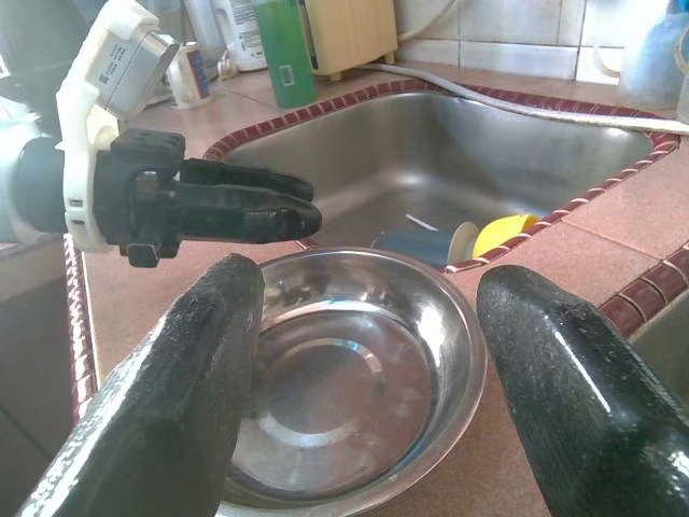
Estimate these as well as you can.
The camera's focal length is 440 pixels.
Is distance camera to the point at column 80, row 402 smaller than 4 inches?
no
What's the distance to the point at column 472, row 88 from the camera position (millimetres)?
551 millimetres
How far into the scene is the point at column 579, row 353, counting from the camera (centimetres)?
6.4 centimetres
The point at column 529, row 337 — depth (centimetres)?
7.7 centimetres
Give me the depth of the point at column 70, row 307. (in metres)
0.296 metres
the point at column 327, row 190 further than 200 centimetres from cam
no
